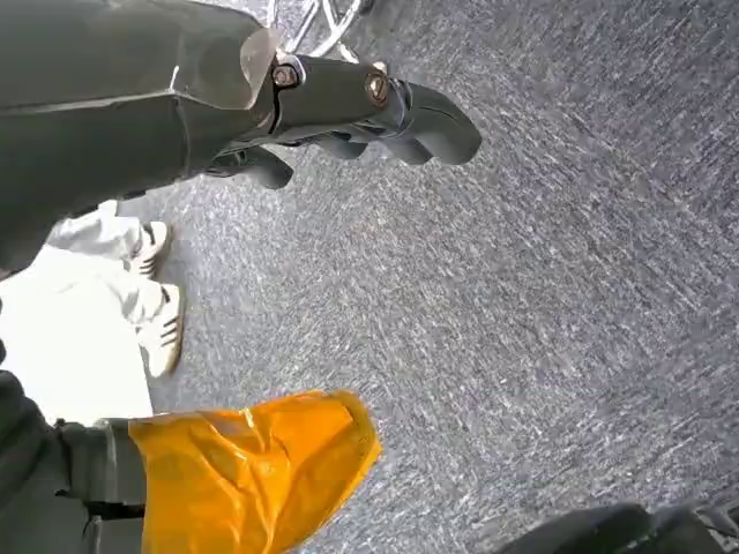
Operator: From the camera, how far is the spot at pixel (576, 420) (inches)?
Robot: The camera is 23 inches from the spot at pixel (576, 420).
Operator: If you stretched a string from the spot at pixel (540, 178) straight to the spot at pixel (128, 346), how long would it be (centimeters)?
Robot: Straight line: 134 centimeters.
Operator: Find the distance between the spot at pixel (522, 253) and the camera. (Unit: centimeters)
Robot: It's about 67 centimeters away.
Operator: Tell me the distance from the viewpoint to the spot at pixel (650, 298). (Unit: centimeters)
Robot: About 56 centimeters.
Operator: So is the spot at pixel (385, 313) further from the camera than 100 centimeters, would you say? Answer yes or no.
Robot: No.
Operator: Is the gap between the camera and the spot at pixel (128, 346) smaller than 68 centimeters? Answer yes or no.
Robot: No.
